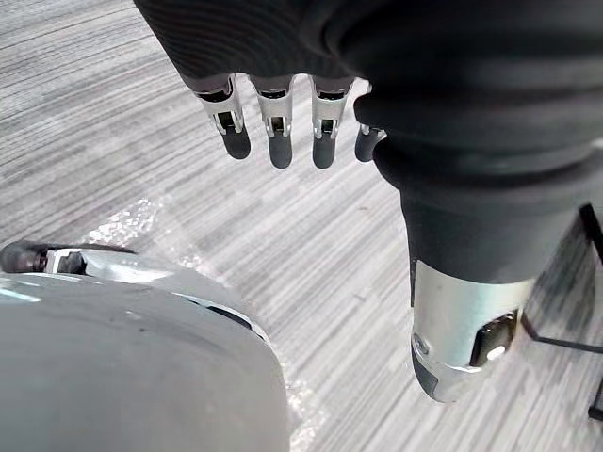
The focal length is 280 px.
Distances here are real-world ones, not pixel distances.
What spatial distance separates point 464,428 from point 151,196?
43.07 inches

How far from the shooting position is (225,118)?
14.6 cm

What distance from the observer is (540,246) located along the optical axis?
0.066 metres

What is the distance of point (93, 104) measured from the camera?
0.552 meters

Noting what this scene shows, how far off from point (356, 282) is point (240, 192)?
383 millimetres

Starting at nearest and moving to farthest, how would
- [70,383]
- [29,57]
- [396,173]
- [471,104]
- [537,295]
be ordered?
[471,104], [396,173], [70,383], [29,57], [537,295]

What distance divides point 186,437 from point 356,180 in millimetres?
756

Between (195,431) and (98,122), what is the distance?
630mm

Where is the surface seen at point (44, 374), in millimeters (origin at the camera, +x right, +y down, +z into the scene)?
(-113, 59, 120)

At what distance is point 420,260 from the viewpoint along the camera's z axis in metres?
0.084

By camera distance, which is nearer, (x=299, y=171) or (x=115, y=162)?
(x=115, y=162)

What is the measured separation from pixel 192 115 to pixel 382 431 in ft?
2.993

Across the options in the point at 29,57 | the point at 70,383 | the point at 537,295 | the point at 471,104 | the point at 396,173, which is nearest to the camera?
the point at 471,104

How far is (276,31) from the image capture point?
0.234 feet

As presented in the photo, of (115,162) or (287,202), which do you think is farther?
(287,202)

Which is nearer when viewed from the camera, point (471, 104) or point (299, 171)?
point (471, 104)

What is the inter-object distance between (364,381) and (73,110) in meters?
0.879

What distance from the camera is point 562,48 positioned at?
4.2 cm

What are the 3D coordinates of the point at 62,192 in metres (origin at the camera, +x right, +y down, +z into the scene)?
(-0.445, -0.076, 0.513)

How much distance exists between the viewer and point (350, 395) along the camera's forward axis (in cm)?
72.3

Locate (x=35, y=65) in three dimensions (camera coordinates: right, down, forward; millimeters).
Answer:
(-508, -314, 519)

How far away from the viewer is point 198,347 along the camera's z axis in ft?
0.592

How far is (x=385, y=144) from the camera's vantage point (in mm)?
73
